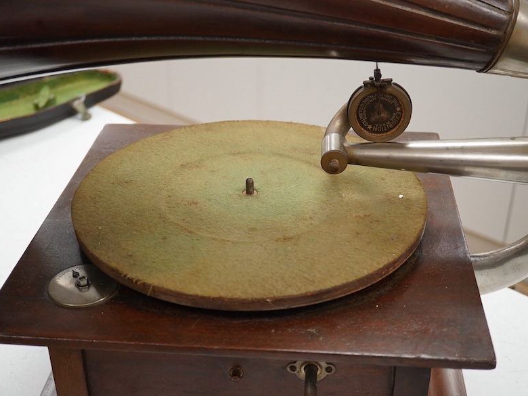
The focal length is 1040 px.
Along the camera's viewing axis, the green felt turntable mat at pixel 242,235 is 0.705 m out.
In the real scene, the metal bracket at pixel 303,364 and the green felt turntable mat at pixel 242,235 are separated by 0.099 m, point to point.
The range from the camera to the metal bracket at pixel 303,364 is 0.665 m.
The camera sees the spot at 365,246 at a depth of 0.689 m.
